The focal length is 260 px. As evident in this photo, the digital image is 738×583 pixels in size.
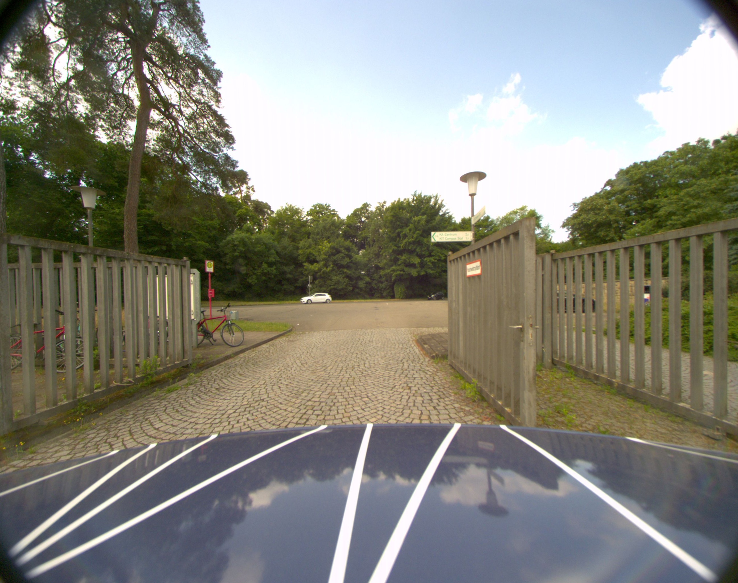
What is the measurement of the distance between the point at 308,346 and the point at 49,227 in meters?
37.8

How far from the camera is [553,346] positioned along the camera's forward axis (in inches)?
193

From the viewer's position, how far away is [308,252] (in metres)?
44.6

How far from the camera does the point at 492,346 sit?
125 inches

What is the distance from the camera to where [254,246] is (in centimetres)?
3850

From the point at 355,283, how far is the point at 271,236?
20135 mm

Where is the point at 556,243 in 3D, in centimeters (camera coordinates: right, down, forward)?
(4816, -1320, 6718)

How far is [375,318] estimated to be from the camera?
16253mm

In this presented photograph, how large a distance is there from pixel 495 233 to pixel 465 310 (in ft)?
181

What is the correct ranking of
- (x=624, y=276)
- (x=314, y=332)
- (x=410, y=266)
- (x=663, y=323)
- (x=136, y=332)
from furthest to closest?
(x=410, y=266) → (x=314, y=332) → (x=136, y=332) → (x=624, y=276) → (x=663, y=323)

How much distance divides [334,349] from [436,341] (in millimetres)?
3130

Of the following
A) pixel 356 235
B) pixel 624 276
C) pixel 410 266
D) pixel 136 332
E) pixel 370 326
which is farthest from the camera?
pixel 356 235

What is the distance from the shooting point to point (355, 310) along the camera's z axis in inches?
882

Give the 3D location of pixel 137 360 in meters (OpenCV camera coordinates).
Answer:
(-3.77, 1.07, 4.20)

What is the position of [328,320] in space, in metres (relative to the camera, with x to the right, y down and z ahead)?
(-2.60, 1.60, 15.88)

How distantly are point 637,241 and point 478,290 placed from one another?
36.1 metres

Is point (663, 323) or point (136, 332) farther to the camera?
point (136, 332)

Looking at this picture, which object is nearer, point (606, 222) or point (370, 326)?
point (370, 326)

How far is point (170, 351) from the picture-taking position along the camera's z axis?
4976 mm

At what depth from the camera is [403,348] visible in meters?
7.62

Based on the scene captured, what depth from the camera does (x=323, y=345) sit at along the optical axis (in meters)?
8.61

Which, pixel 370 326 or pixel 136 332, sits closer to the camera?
pixel 136 332

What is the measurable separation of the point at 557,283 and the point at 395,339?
5.41 m
